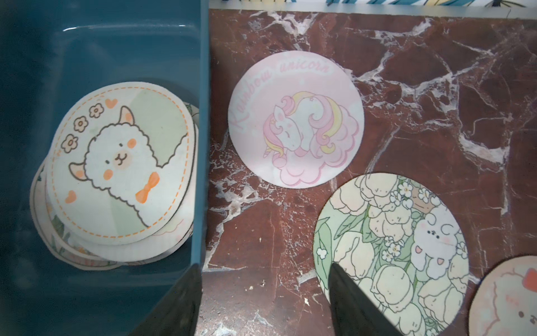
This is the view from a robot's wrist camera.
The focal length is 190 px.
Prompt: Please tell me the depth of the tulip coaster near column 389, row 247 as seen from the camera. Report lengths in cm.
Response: About 23 centimeters

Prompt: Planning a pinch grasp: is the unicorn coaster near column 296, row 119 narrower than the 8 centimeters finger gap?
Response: No

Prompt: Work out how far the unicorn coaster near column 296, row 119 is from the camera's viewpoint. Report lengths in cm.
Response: About 25 centimeters

